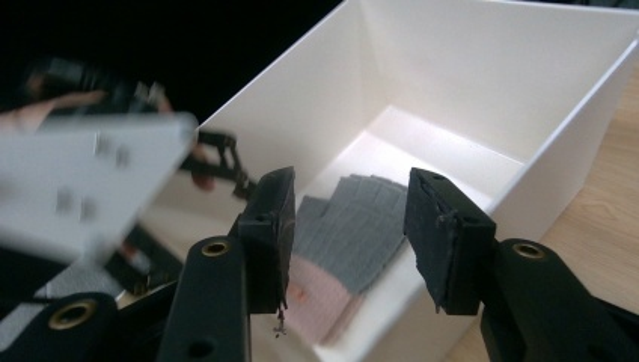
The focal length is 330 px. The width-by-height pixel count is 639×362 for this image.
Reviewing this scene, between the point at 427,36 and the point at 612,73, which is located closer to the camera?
the point at 612,73

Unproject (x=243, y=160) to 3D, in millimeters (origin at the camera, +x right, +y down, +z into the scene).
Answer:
(-68, -18, 297)

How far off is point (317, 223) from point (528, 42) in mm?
212

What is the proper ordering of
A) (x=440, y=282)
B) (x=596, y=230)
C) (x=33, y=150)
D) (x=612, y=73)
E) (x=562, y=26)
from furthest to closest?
(x=596, y=230), (x=562, y=26), (x=612, y=73), (x=33, y=150), (x=440, y=282)

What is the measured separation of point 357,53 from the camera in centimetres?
32.8

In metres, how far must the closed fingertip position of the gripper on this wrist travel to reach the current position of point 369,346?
0.058

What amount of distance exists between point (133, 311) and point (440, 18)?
26.8 centimetres

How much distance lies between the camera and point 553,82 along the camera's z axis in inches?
8.47

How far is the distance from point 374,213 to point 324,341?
113mm

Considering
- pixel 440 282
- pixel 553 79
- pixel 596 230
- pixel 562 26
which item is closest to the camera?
pixel 440 282

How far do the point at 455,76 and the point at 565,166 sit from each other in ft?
0.411

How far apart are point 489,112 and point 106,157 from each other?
0.910 feet

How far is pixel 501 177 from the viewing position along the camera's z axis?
288 millimetres

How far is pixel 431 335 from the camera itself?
0.580 feet

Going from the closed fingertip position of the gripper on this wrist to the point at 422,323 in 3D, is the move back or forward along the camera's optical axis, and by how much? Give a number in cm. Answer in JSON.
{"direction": "forward", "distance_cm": 4.0}

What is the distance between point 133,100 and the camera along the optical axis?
16.0cm

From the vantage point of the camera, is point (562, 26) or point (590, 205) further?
point (590, 205)

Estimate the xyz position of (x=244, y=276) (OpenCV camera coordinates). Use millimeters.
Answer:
(-14, 19, 63)

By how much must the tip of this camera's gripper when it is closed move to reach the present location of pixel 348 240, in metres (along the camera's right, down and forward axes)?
(0.017, 0.046, 0.174)

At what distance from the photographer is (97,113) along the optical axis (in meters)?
0.148

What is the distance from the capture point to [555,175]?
17.7cm

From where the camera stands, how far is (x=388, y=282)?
274 mm

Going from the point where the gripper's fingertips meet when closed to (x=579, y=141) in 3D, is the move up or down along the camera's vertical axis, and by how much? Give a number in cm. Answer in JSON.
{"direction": "up", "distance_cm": 2.8}

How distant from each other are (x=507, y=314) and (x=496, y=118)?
0.838ft

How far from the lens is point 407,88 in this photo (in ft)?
1.106

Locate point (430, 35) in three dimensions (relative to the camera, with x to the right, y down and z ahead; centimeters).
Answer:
(9.0, -11.8, 26.5)

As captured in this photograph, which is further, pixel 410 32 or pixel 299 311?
pixel 410 32
